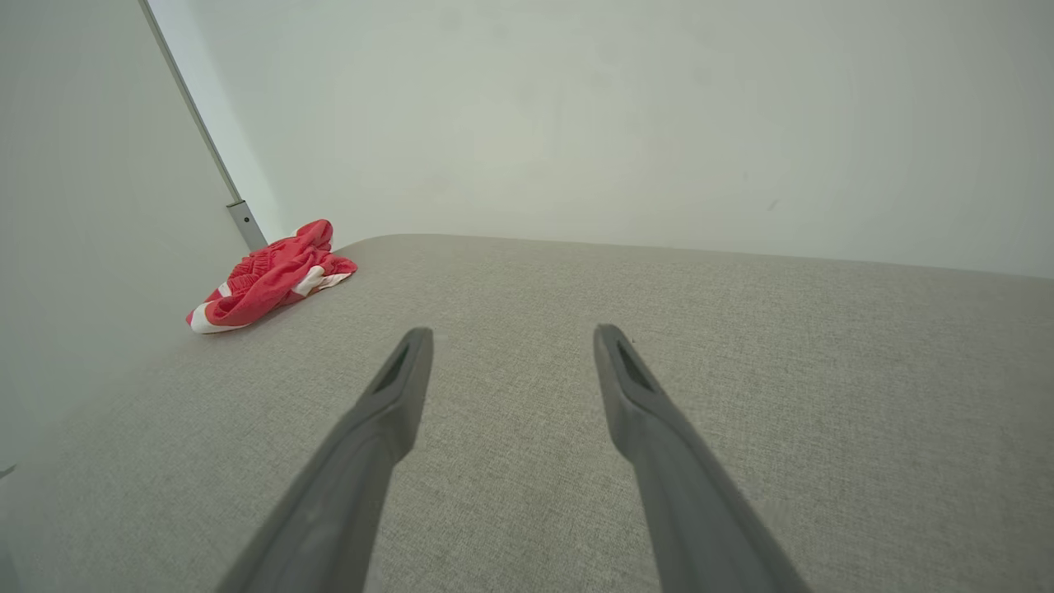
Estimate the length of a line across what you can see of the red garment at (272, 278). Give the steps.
Real size ≈ 17.3 cm
Edges: (188, 323), (330, 249)
Size in pixels = √((330 − 188)² + (323 − 249)²) = 160 px
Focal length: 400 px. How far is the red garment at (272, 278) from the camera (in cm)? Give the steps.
Distance from the camera = focal length × real size / size in pixels = 400 × 17.3 / 160 = 43.2 cm
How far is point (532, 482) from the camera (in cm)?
18.9
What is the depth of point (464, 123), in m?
0.65
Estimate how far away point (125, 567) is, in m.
0.21
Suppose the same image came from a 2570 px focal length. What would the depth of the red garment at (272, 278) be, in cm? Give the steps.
Distance from the camera = focal length × real size / size in pixels = 2570 × 17.3 / 160 = 277.9 cm
